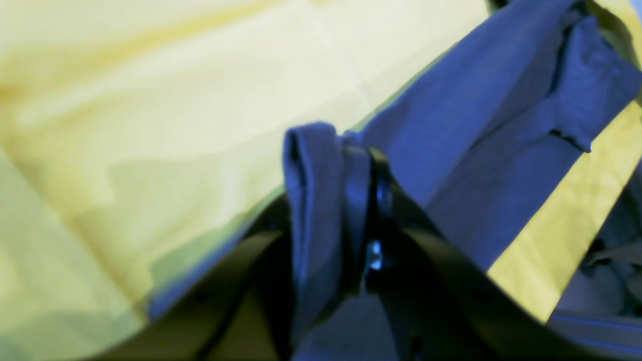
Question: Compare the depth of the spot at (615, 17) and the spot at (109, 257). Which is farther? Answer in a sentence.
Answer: It's the spot at (615, 17).

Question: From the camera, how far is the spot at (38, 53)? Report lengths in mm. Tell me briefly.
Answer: 216 millimeters, roughly.

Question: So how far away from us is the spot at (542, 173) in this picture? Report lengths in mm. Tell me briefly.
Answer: 373 millimeters, roughly.

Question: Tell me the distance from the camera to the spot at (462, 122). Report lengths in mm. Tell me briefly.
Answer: Looks like 301 millimeters.

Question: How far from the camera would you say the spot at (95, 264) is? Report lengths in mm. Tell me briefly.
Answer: About 207 millimeters.

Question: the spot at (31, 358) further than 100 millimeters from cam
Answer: Yep.

